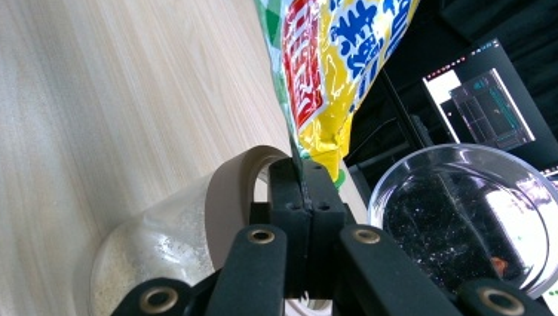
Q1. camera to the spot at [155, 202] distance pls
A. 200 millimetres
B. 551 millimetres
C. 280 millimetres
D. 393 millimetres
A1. A.

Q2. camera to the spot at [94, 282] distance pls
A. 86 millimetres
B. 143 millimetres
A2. B.

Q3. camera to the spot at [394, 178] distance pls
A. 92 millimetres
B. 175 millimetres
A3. B.

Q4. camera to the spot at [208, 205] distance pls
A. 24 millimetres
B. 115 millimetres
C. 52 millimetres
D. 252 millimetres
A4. B.

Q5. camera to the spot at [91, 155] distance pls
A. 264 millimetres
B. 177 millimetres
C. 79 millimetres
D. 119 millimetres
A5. B.

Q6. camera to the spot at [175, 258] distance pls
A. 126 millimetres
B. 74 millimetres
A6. A.

